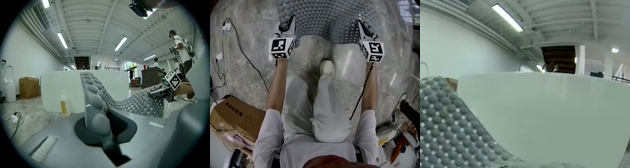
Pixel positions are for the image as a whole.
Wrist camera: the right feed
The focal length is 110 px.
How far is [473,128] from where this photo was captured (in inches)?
10.66

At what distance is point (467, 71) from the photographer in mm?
3158

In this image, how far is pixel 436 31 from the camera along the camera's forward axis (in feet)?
7.565

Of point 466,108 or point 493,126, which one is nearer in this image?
point 466,108

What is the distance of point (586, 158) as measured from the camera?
14.73 inches

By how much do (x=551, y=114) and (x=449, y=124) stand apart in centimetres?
43.0

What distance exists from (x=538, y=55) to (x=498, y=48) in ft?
6.052

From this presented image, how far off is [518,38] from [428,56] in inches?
123.44

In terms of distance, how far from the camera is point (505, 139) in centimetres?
58.2

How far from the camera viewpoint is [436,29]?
230.6 centimetres

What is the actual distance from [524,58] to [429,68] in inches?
169.49

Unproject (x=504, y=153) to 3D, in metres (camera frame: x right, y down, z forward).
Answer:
(-0.052, 0.207, 0.279)

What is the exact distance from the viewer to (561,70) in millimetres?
4592

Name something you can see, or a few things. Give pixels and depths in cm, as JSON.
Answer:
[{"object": "grey studded rubber bath mat", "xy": [432, 138], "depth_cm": 19.1}, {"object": "white bathtub", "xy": [561, 116], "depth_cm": 47.9}]

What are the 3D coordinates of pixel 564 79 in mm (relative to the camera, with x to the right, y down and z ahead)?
(179, -23, 517)

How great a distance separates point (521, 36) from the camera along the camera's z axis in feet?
13.522

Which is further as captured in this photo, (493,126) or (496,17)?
(496,17)
